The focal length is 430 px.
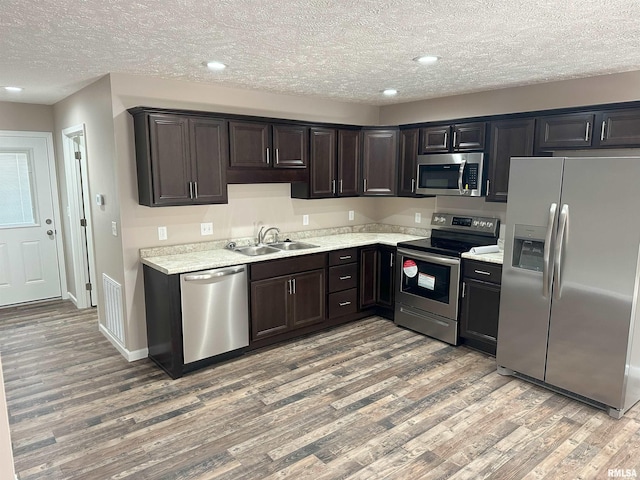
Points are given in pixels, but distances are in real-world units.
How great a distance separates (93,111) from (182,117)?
1.04 meters

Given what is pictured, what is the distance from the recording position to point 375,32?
99.7 inches

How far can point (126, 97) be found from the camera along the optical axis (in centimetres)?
369

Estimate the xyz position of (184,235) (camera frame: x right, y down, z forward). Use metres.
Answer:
(-1.30, -0.04, 4.16)

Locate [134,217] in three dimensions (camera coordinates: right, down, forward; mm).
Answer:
(-1649, -200, 3850)

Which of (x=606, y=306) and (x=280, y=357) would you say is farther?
(x=280, y=357)

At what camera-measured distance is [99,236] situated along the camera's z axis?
439 centimetres

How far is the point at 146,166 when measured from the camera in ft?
12.0

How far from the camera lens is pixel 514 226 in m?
3.50

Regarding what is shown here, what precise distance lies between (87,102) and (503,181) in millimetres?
4077

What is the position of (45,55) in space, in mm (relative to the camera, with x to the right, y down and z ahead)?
(-1911, -1285, 3016)

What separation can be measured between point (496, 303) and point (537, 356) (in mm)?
589

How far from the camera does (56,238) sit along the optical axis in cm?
571

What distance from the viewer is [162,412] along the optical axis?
3137 millimetres

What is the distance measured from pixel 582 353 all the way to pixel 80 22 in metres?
3.92

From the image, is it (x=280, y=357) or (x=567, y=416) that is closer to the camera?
(x=567, y=416)

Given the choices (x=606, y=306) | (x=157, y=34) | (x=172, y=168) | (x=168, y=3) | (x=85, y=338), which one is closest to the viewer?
(x=168, y=3)

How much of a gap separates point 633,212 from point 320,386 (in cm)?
257

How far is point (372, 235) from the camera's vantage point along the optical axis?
17.9 feet

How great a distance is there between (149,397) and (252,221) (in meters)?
2.01

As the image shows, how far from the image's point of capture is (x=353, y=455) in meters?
2.66

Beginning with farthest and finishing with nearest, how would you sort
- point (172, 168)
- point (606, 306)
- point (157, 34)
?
point (172, 168), point (606, 306), point (157, 34)
